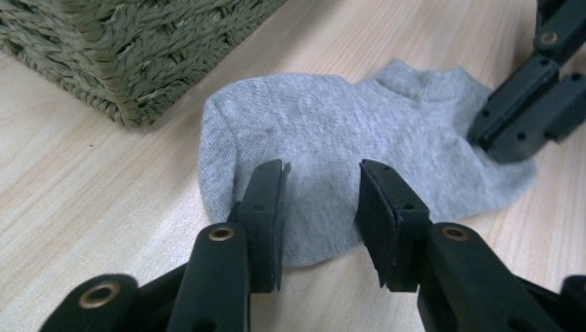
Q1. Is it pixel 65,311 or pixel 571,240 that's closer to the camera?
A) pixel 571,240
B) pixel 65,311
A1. B) pixel 65,311

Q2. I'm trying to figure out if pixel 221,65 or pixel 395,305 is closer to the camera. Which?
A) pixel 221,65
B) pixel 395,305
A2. B) pixel 395,305

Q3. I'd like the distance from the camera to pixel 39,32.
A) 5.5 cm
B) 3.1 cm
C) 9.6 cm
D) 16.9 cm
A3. C) 9.6 cm

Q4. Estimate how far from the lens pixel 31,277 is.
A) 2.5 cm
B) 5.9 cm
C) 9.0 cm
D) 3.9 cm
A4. C) 9.0 cm

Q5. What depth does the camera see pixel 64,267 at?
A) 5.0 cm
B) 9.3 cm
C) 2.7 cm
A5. B) 9.3 cm

